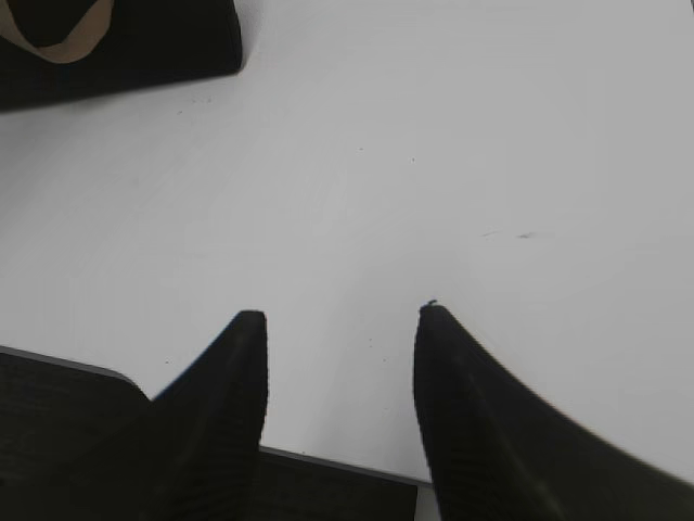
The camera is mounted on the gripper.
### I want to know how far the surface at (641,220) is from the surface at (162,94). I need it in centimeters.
I'd say 39.2 centimeters.

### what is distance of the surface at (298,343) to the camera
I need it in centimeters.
It's about 33.9 centimeters away.

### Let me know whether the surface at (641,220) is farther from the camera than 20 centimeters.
Yes

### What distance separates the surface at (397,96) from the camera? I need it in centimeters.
I'd say 45.6 centimeters.

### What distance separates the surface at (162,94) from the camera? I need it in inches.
Roughly 17.5 inches.

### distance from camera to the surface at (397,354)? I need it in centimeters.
The camera is 33.9 centimeters from the surface at (397,354).

